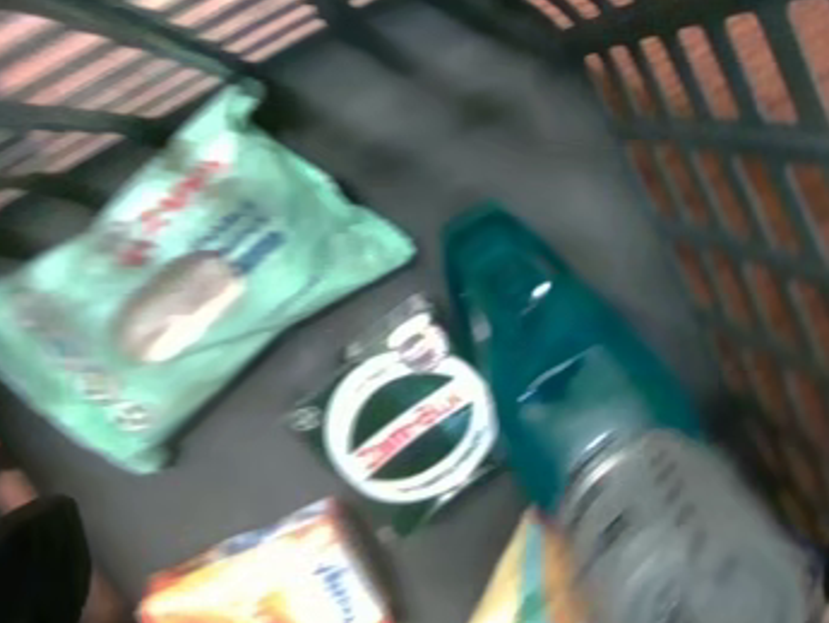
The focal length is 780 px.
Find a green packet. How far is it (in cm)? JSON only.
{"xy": [227, 244], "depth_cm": 23.9}
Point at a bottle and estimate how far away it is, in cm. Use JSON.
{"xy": [698, 588], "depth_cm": 11.1}
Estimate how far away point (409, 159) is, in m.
0.27
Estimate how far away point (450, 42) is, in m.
0.26
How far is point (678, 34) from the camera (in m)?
0.18
